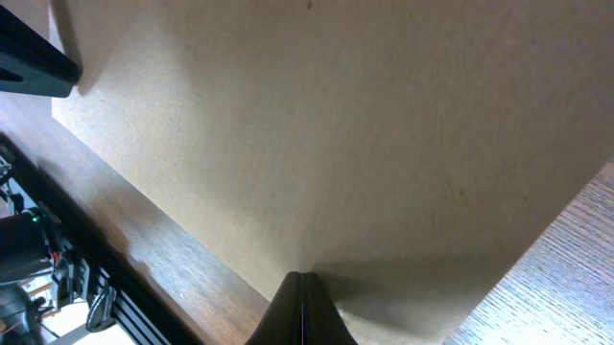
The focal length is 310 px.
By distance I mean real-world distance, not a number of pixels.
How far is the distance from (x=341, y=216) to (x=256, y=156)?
0.107ft

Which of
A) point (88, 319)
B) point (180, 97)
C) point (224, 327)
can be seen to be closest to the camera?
point (180, 97)

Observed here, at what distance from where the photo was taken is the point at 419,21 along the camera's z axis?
0.218 ft

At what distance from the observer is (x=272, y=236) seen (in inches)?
4.10

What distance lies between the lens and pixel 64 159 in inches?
15.00

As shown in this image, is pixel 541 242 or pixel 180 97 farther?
pixel 541 242

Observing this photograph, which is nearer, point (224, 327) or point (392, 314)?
point (392, 314)

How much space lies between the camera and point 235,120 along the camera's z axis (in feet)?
0.33

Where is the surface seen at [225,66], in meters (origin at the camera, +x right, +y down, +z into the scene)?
(-0.024, -0.033, 0.096)

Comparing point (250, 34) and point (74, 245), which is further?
point (74, 245)

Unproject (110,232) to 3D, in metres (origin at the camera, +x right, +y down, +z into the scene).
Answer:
(-0.228, 0.072, 0.365)

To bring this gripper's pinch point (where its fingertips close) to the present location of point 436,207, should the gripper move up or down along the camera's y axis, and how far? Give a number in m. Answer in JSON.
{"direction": "up", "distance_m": 0.026}

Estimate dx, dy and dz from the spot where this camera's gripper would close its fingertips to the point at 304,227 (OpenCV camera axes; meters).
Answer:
(0.000, -0.017, 0.002)

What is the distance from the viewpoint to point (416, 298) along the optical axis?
0.08 meters

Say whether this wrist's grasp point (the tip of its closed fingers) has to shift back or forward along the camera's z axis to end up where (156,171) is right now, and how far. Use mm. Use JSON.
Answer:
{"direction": "forward", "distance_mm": 32}

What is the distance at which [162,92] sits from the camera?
4.47 inches

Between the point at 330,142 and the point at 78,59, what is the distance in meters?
0.12

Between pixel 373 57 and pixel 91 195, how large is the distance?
1.321 feet

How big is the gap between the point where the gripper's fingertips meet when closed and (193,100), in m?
0.07

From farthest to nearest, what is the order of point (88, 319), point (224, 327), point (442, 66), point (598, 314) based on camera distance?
point (88, 319) → point (224, 327) → point (598, 314) → point (442, 66)

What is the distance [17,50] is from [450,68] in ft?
0.49

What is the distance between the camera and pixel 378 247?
0.281 ft

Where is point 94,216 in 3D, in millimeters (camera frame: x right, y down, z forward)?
(-254, 54, 374)

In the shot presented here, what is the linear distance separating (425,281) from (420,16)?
6.4 centimetres

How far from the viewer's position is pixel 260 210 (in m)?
0.10

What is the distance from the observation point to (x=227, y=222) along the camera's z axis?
114mm

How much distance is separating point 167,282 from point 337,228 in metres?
0.30
